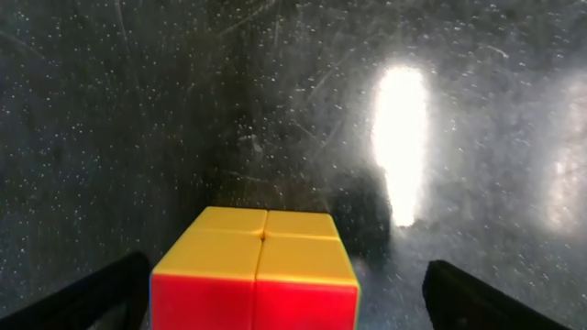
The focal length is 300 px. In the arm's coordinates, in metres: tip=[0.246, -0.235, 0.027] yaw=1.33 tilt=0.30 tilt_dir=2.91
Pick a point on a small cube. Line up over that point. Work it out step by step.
Small cube: pixel (203, 276)
Going straight down, the gripper lands at: (292, 260)
Gap right in the image ≈ -0.021 m
Gap up in the image ≈ 0.009 m, after correcting for the viewing angle (in raw pixels, the point is below the landing spot)
Image right, in the arm's axes = (cos(yaw), sin(yaw)) = (cos(1.33), sin(1.33)) = (0.238, 0.971)
Image up, in the arm's axes = (-sin(yaw), cos(yaw)) = (-0.971, 0.238)
Move = gap right * image right + gap up * image up = -0.021 * (0.238, 0.971) + 0.009 * (-0.971, 0.238) = (-0.014, -0.018) m
Target = tip + move = (0.246, -0.235) + (-0.014, -0.018) = (0.232, -0.253) m
Distance to move = sqrt((-0.014)^2 + (-0.018)^2) = 0.023 m
Lined up already (within 0.02 m)? 0.023 >= 0.02, so no
